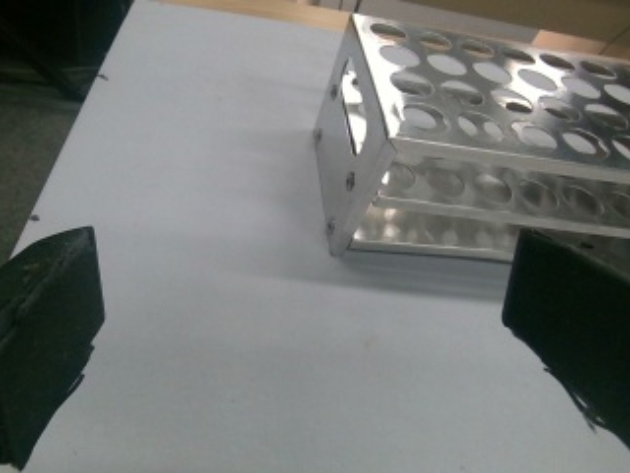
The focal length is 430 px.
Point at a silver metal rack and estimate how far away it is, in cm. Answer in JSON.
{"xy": [489, 136], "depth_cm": 16.6}
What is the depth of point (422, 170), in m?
0.180
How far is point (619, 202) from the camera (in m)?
0.192
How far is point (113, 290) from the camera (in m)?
0.178
